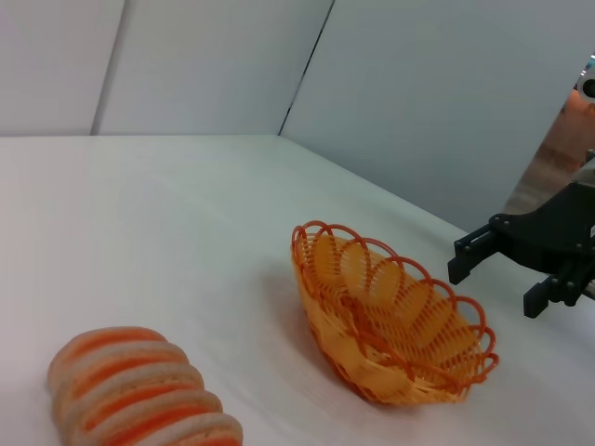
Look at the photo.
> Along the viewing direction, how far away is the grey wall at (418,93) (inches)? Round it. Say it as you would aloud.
Thirty-three inches
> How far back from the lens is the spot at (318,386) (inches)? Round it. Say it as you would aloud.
Thirteen inches
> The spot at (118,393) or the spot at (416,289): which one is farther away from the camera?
The spot at (416,289)
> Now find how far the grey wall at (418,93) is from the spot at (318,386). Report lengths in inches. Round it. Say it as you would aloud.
Twenty-four inches
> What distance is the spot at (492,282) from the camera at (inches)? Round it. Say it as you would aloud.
Twenty-six inches
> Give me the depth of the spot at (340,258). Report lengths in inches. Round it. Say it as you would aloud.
Seventeen inches
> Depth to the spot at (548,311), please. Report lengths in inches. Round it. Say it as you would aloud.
Twenty-five inches
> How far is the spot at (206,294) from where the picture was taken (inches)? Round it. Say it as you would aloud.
Fifteen inches
